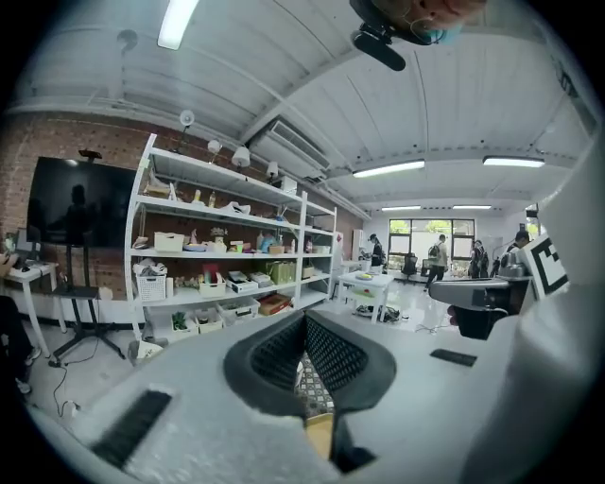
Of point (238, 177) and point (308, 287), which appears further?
point (308, 287)

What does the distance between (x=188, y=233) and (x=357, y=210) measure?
4.78 metres

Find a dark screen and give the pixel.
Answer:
(80, 203)

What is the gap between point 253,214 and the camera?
2169 mm

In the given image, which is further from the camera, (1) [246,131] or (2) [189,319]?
(1) [246,131]

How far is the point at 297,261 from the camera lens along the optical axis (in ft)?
6.91

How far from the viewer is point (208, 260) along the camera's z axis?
5.517 feet

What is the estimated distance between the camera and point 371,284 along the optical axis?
1548 mm

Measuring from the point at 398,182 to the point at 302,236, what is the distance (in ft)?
9.56

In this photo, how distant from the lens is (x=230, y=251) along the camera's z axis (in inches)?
55.53

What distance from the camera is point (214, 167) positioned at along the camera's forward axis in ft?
3.75

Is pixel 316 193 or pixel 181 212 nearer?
pixel 181 212

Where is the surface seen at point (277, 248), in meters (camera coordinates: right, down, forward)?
(-0.295, 0.079, 1.747)

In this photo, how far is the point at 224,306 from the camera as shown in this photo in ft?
4.61

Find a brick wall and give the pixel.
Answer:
[66, 143]

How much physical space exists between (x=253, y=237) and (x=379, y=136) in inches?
100.27

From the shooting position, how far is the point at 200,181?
148.4cm

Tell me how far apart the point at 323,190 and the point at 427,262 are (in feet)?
14.88

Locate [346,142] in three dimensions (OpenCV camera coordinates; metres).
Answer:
(0.749, -1.655, 2.032)
